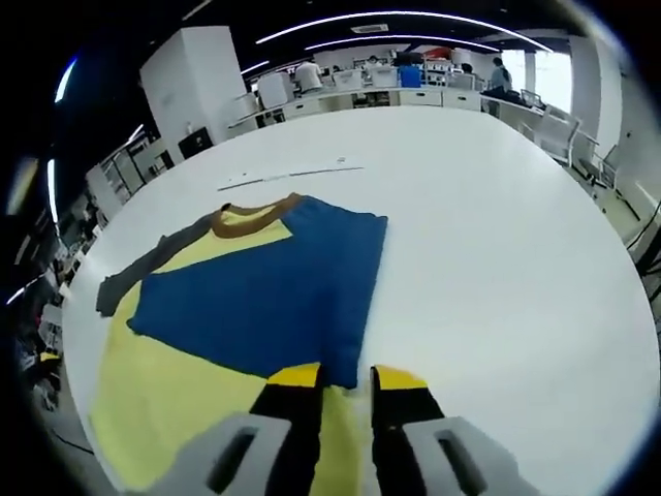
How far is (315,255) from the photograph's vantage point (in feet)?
0.610

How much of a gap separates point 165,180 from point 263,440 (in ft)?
3.900

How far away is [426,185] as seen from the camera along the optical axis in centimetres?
23.9

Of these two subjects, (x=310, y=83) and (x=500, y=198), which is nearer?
(x=500, y=198)

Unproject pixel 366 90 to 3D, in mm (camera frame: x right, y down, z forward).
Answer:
(219, -1605, 1526)

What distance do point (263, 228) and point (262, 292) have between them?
0.091 metres

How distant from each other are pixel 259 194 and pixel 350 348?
271 millimetres

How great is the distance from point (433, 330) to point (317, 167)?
29.5 centimetres

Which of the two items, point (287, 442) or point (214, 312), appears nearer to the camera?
point (287, 442)

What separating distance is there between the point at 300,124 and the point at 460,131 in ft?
1.750

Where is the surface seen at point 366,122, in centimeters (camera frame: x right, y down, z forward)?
(6.5, -38.9, 50.2)

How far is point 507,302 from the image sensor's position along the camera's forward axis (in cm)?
12.5

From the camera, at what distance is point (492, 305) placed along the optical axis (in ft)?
0.418

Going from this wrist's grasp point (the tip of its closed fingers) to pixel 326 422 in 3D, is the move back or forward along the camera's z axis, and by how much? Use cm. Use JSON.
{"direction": "back", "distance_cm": 2.9}

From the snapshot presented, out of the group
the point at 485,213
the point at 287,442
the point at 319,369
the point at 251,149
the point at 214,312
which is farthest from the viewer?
the point at 251,149

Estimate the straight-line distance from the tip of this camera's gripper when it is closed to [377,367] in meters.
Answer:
0.028

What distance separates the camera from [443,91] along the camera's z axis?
4.428 ft

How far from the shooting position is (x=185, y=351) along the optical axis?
0.141m

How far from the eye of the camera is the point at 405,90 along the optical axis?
4.724ft

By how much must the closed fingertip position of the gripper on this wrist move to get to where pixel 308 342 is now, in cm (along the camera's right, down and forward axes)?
(-3.3, -0.4, 0.6)

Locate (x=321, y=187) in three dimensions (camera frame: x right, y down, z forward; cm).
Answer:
(-2.7, -10.2, 27.5)

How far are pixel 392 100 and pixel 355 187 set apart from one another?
14.644 feet

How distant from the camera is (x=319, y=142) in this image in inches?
16.93

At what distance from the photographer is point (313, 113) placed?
1736 millimetres

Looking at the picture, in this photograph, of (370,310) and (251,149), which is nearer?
(370,310)

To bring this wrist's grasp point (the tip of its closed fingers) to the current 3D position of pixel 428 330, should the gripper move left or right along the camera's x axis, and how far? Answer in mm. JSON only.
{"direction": "right", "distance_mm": 44}

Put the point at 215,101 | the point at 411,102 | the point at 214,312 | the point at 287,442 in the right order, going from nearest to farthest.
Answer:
the point at 287,442 < the point at 214,312 < the point at 411,102 < the point at 215,101
